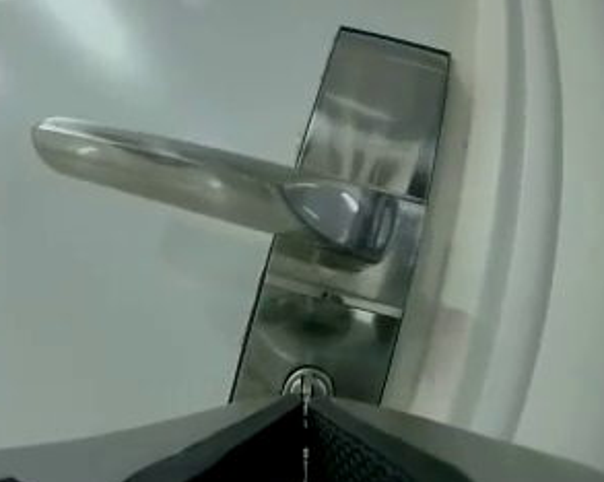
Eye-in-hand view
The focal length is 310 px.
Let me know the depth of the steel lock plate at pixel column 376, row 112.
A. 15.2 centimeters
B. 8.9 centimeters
A. 15.2 centimeters
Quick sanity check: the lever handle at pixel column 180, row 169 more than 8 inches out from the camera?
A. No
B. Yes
A. No
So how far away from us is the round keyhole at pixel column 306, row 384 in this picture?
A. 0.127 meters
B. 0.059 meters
A. 0.127 meters
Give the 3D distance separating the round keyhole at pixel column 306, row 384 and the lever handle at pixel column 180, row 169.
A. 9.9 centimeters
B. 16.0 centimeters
A. 9.9 centimeters
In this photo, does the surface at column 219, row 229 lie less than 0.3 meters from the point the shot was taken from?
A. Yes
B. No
A. Yes
